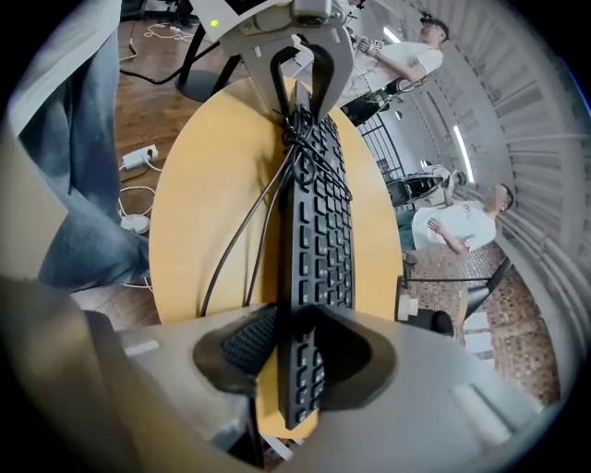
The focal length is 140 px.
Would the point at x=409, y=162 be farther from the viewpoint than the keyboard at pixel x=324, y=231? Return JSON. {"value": true}
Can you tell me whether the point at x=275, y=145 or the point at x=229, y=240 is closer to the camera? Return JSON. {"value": "point at x=229, y=240"}
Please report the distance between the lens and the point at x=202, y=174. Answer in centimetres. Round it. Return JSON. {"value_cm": 8}
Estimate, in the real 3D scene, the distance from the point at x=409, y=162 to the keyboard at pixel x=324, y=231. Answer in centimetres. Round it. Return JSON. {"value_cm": 516}
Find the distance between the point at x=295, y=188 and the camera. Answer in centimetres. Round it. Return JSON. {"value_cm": 12}
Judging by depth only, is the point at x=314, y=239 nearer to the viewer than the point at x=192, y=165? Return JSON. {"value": false}
